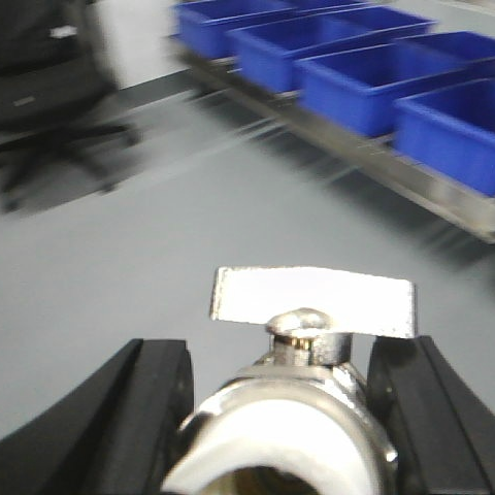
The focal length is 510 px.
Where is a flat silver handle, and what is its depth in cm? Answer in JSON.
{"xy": [309, 299], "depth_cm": 11.4}
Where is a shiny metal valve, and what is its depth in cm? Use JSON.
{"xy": [289, 411], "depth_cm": 9.3}
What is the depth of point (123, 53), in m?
2.42
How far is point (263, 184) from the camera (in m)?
2.02
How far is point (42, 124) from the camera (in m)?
1.82
